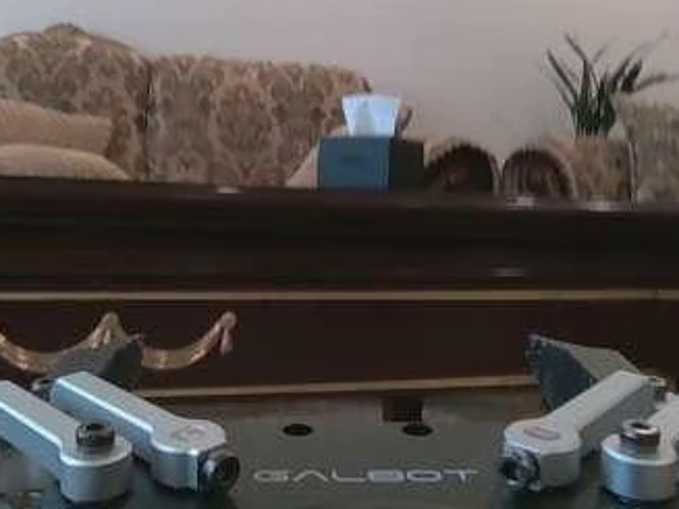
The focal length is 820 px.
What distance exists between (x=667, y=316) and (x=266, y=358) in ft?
1.540

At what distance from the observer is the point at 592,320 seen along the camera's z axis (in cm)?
91.6

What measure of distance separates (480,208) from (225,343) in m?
0.284

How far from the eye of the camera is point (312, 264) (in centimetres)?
79.1

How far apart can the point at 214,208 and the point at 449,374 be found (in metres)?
0.310

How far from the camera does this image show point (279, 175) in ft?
8.203

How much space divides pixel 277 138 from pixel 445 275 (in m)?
1.783

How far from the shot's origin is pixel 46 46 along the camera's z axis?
2415 millimetres

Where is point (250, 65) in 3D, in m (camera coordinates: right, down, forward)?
(-0.292, -0.615, 2.594)

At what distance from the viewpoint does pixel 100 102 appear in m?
2.428

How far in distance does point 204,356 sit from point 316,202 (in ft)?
0.588

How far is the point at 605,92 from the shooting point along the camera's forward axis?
2976 millimetres

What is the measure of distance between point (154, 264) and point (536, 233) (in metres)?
0.400

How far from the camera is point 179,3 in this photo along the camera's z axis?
275.6 cm

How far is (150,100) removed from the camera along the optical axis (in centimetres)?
250.4

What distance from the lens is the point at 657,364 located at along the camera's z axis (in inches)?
37.59

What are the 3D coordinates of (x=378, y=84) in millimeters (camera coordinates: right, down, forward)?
(144, -633, 2988)

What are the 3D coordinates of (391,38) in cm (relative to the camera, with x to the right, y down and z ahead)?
(19.4, -81.4, 301.6)
